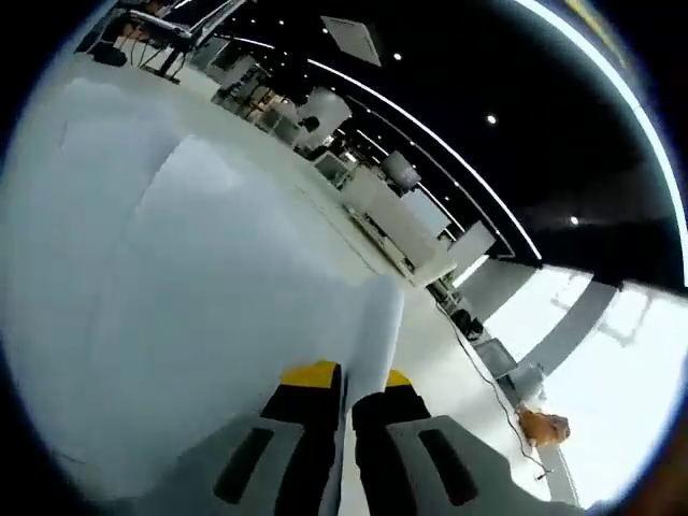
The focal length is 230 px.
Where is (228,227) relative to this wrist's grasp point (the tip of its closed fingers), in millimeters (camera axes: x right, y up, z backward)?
(-99, 80, -25)

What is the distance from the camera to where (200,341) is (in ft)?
0.253

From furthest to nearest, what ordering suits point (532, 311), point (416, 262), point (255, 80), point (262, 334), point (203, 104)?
point (255, 80), point (532, 311), point (416, 262), point (203, 104), point (262, 334)

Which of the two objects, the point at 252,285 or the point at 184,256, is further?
the point at 252,285

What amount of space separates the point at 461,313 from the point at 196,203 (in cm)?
254.5

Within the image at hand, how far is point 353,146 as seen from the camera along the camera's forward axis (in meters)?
5.279

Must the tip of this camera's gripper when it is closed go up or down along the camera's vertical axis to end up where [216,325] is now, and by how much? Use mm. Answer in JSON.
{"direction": "up", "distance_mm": 25}

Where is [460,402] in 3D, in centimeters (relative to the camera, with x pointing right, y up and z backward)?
(17.3, -21.2, -25.7)

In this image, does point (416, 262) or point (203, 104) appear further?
point (416, 262)

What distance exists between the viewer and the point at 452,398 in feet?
0.807

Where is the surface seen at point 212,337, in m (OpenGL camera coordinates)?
(-0.059, -0.034, -0.084)

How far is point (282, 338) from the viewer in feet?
0.393

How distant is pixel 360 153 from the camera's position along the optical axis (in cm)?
532.4

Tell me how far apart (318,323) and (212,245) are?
0.092m

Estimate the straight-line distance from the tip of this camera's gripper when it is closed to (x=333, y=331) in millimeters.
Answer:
44

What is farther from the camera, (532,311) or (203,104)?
(532,311)

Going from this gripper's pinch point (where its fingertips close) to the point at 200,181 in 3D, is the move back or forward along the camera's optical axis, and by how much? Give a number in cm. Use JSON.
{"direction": "forward", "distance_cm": 3.3}

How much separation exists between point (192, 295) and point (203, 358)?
33mm

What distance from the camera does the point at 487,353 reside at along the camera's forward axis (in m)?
1.301

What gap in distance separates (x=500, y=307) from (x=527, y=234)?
1.468 m

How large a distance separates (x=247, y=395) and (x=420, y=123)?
4446mm

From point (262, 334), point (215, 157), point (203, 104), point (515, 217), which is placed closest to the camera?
point (262, 334)

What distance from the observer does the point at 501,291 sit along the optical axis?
153.70 inches

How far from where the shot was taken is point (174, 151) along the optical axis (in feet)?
0.499

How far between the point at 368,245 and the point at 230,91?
5.709 meters

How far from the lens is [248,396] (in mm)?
76

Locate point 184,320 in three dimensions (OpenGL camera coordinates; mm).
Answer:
(-69, -26, -77)
